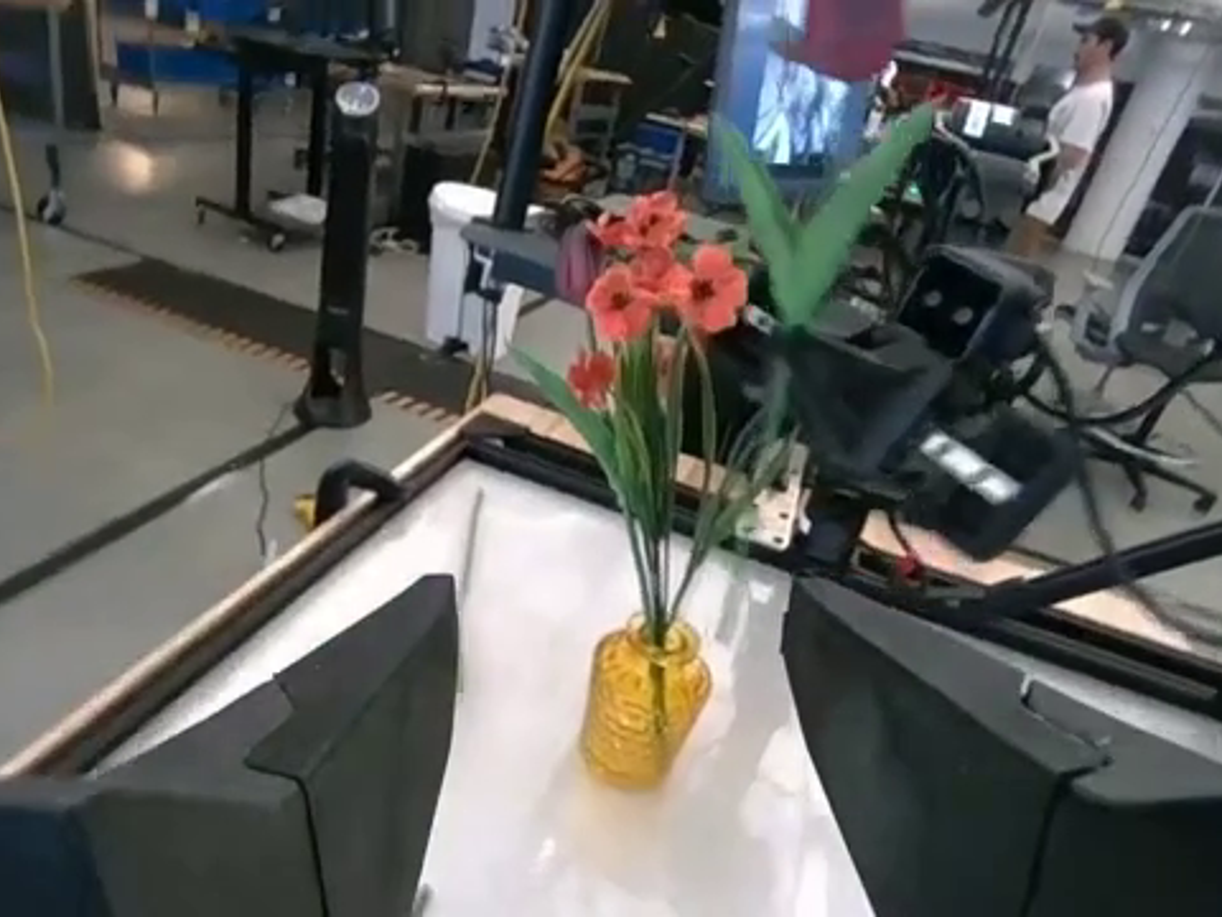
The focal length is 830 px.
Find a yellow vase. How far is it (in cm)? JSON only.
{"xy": [650, 701], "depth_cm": 48.3}
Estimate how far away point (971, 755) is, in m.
0.067
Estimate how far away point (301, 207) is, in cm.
455.4
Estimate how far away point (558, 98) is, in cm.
111.6
